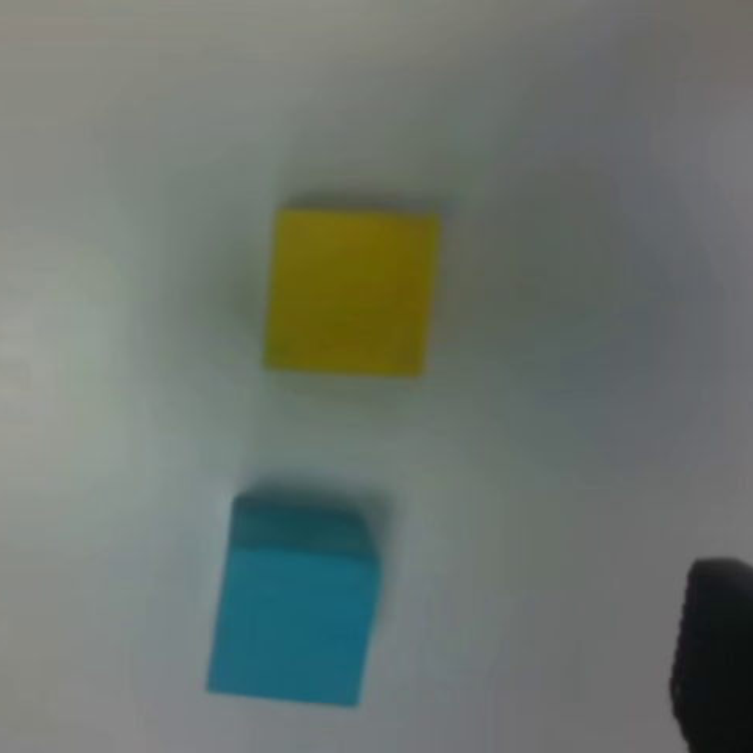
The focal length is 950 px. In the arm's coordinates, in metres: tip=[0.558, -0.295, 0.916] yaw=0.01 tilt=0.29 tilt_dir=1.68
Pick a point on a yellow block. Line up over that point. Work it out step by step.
Yellow block: at (350, 281)
Going straight down, the gripper lands at: (268, 427)
Offset right in the image ≈ 0.019 m
Offset up in the image ≈ 0.041 m
Image right, in the arm's axes = (cos(yaw), sin(yaw)) = (cos(0.01), sin(0.01)) = (1.000, 0.010)
Image up, in the arm's axes = (-sin(yaw), cos(yaw)) = (-0.010, 1.000)
Move = offset right × image right + offset up × image up = 0.019 × (1.000, 0.010) + 0.041 × (-0.010, 1.000) = (0.019, 0.041) m
New position = tip + move = (0.558, -0.295) + (0.019, 0.041) = (0.577, -0.254) m
Distance to move = √(0.019² + 0.041²) = 0.045 m
Lined up before moving (within 0.02 m)? 0.045 ≥ 0.02, so no
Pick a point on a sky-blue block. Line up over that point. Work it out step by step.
Sky-blue block: at (301, 571)
Going straight down, the gripper lands at: (268, 427)
Offset right in the image ≈ 0.009 m
Offset up in the image ≈ -0.032 m
Image right, in the arm's axes = (cos(yaw), sin(yaw)) = (cos(0.01), sin(0.01)) = (1.000, 0.010)
Image up, in the arm's axes = (-sin(yaw), cos(yaw)) = (-0.010, 1.000)
Move = offset right × image right + offset up × image up = 0.009 × (1.000, 0.010) + (-0.032) × (-0.010, 1.000) = (0.009, -0.032) m
New position = tip + move = (0.558, -0.295) + (0.009, -0.032) = (0.567, -0.327) m
Distance to move = √(0.009² + (-0.032)²) = 0.033 m
Lined up before moving (within 0.02 m)? 0.033 ≥ 0.02, so no
